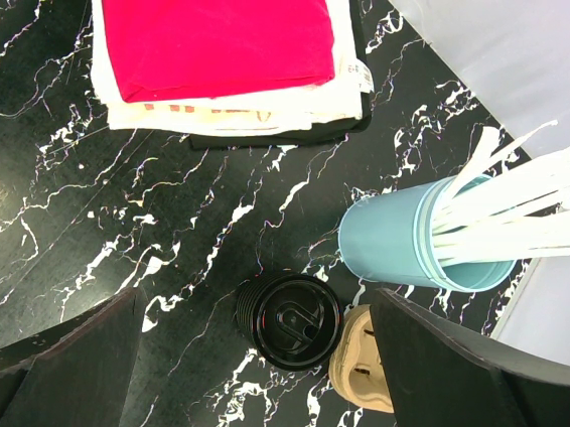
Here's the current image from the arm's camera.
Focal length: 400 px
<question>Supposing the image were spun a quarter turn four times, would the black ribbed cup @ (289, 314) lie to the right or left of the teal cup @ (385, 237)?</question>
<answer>Left</answer>
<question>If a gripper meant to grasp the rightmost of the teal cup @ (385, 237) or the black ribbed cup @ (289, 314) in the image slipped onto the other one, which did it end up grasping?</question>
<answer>The black ribbed cup</answer>
